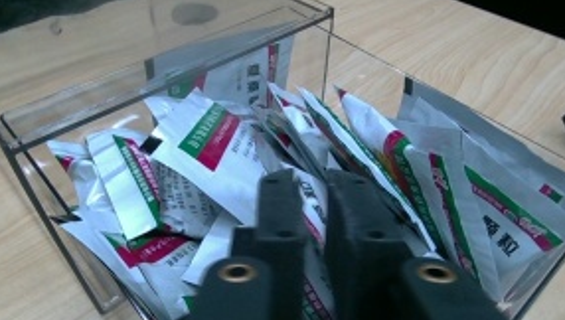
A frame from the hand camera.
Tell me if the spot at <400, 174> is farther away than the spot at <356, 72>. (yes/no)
No
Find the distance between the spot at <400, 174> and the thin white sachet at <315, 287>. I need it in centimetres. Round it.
6cm
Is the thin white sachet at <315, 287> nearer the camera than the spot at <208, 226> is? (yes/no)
Yes
